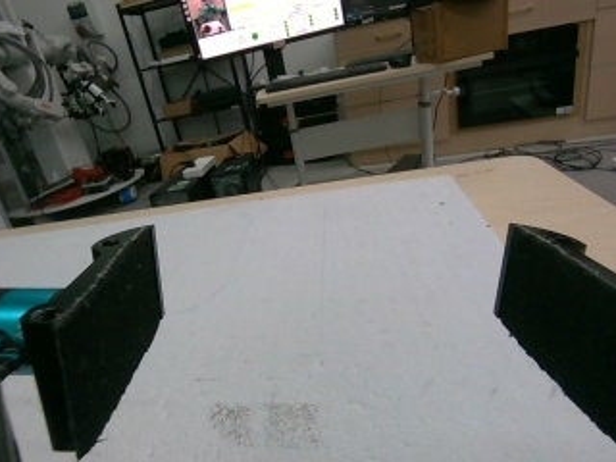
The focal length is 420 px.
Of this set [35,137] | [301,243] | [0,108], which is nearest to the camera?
[301,243]

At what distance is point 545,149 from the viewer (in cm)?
248.8

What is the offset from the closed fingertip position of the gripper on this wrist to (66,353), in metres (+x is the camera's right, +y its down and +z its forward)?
(-0.040, 0.012, -0.050)

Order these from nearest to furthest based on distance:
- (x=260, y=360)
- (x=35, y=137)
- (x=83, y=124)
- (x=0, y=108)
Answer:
1. (x=260, y=360)
2. (x=0, y=108)
3. (x=35, y=137)
4. (x=83, y=124)

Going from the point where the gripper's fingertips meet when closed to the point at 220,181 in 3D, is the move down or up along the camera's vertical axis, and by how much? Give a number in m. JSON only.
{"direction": "up", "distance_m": 0.221}

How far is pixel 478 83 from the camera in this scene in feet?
8.130

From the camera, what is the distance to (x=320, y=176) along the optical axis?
255.4 centimetres

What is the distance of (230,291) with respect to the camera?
0.995ft

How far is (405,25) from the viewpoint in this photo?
235.9cm

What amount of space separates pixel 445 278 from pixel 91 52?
11.873 feet

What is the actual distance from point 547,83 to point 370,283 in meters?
2.661

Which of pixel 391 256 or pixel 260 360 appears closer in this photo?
pixel 260 360

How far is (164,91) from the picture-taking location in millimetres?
3361

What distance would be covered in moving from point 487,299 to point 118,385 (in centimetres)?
21.8

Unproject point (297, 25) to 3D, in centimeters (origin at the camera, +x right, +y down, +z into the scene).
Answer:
(-4.4, -81.7, 165.9)

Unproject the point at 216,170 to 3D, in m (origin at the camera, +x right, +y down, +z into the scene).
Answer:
(-0.414, -0.274, 1.868)

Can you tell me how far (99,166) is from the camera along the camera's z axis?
9.483ft

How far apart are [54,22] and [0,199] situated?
56.79 inches

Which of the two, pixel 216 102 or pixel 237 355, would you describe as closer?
pixel 237 355

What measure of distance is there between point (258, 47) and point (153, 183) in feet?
5.941

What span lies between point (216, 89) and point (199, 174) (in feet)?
5.463

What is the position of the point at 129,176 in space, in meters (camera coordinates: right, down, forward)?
(-1.319, -0.406, 3.020)

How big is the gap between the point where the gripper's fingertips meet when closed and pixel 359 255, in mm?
211

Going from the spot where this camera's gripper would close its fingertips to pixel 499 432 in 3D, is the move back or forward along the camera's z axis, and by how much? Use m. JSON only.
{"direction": "forward", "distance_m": 0.056}

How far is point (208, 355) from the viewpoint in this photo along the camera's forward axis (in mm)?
240

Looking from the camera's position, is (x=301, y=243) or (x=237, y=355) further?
(x=301, y=243)

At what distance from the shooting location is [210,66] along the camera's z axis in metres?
3.260
